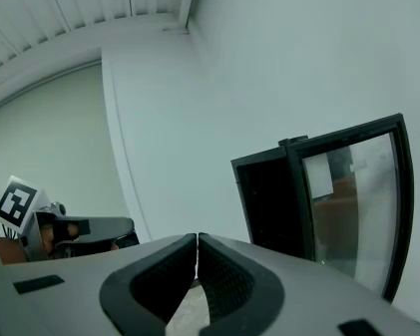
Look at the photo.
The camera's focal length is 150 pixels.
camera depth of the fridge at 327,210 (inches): 14.3
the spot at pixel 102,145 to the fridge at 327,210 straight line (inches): 65.2
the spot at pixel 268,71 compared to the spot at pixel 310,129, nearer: spot at pixel 310,129
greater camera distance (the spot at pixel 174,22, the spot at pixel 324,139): spot at pixel 174,22
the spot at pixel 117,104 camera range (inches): 46.6
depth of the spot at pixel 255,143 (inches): 43.5
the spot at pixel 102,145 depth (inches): 49.1
